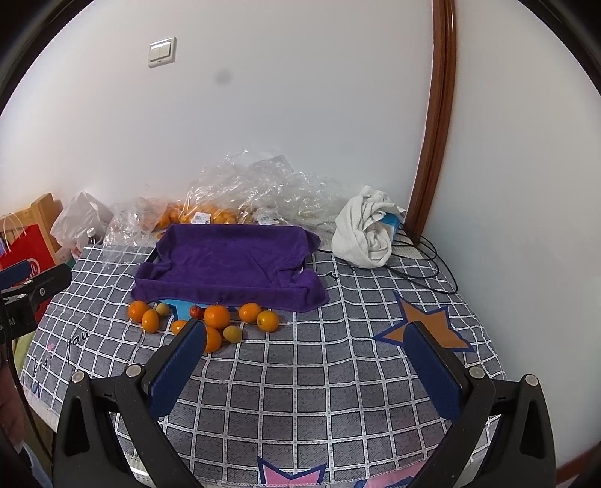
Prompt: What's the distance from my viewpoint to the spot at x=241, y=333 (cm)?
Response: 32.5

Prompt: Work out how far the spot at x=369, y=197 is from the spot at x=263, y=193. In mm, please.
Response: 282

